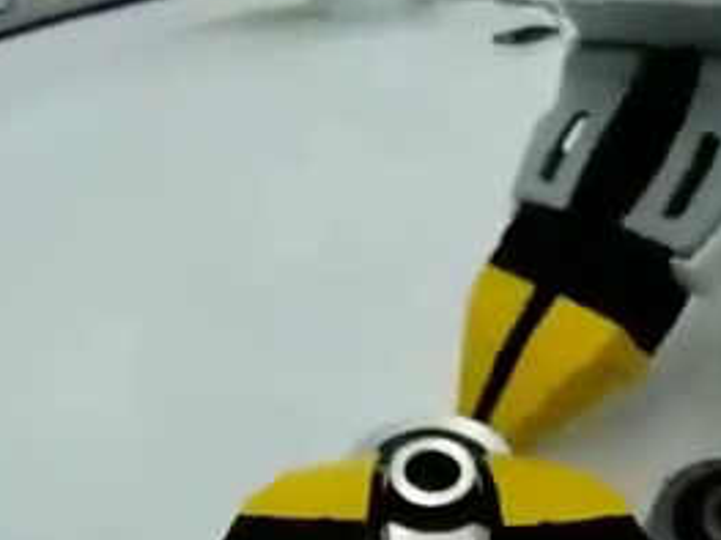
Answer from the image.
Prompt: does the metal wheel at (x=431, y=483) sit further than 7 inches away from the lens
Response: No

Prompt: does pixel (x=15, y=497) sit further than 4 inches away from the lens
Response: Yes

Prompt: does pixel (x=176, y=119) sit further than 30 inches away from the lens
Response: No

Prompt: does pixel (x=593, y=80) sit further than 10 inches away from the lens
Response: No

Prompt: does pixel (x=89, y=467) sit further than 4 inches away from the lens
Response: Yes

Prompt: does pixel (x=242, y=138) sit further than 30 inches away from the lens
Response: No

